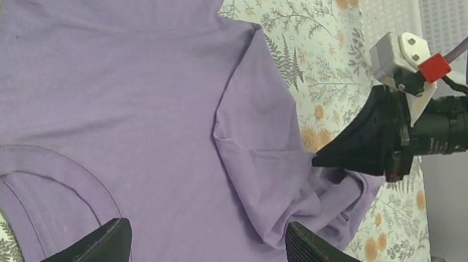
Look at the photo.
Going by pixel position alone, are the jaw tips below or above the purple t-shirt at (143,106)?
Below
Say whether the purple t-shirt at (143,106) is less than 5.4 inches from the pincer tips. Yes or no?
No
